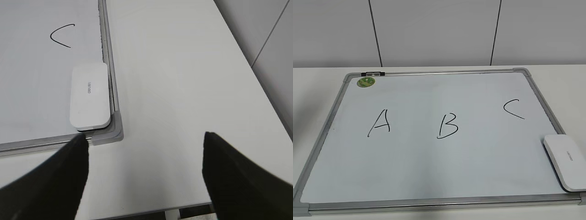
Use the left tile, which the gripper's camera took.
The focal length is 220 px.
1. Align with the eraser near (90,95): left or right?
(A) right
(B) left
B
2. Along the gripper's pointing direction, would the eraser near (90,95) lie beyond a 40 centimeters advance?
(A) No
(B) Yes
A
